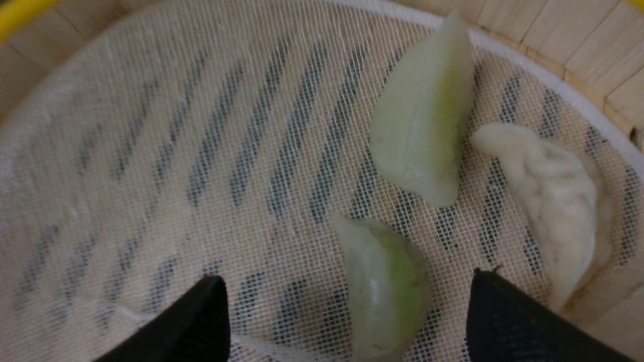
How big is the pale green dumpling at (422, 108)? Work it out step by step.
Actual span: about 5.1 cm
Edge pixels: (408, 191), (435, 33)
Span in the image = sqrt((435 - 408)^2 + (191 - 33)^2) = 160 px
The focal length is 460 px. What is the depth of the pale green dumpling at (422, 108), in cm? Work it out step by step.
Depth = focal length * actual span / span in the image = 460 * 5.1 / 160 = 14.7 cm
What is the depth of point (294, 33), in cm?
16.6
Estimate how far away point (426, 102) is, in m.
0.140
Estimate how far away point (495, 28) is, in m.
0.155
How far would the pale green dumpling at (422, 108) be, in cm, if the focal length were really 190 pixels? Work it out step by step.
Depth = focal length * actual span / span in the image = 190 * 5.1 / 160 = 6.1 cm
